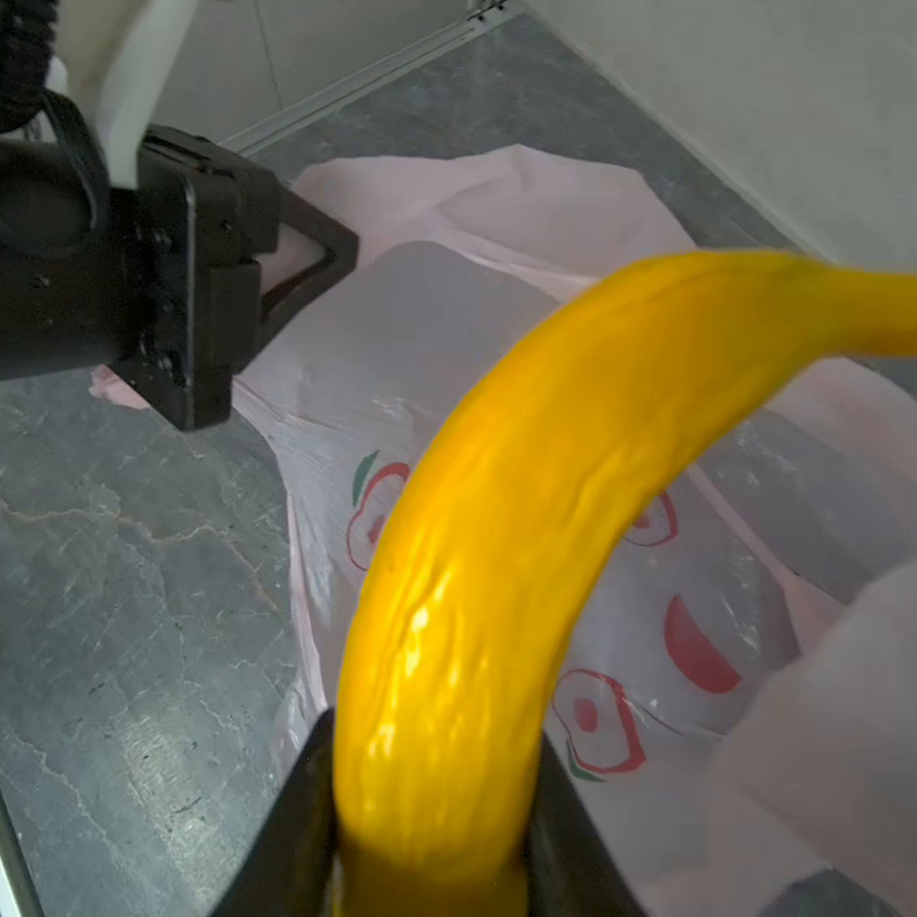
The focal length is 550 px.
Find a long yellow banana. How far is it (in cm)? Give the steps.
Location: (663, 356)
Opposite edges: (340, 834), (827, 265)
Apparent span = √((827 − 340)² + (834 − 265)²) = 749 px
Physical span ≈ 9.8 cm
Depth = focal length × physical span / apparent span = 550 × 9.8 / 749 = 7.2 cm
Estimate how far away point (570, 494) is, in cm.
6.9
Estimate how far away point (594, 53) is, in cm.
59.1
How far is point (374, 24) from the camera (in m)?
0.610
